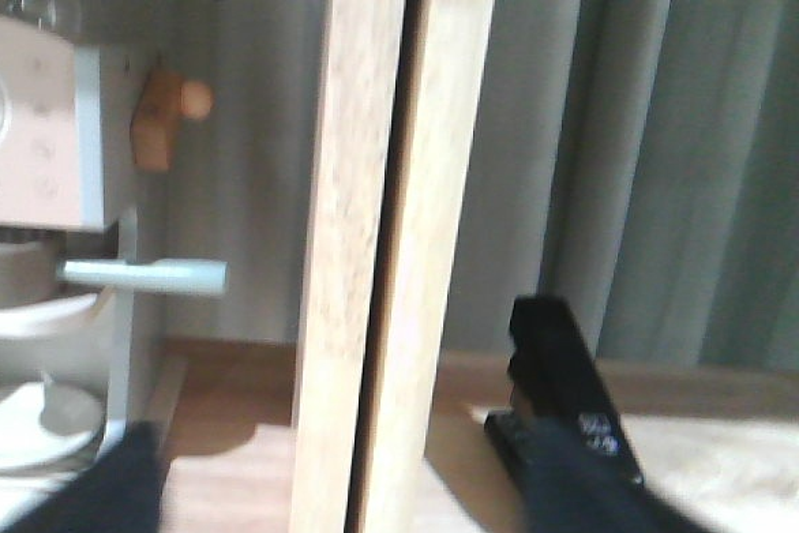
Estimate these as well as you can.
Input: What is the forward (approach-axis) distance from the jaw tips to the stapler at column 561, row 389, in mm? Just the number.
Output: 203
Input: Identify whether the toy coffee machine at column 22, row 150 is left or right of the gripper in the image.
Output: left
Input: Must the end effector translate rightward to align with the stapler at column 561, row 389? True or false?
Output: True.
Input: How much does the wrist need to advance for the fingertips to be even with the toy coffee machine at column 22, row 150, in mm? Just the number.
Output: 167
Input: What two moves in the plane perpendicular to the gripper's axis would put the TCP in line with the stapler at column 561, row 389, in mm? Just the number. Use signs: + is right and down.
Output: [115, 102]
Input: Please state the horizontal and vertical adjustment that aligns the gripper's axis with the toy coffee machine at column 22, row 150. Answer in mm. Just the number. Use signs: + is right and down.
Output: [-122, -27]
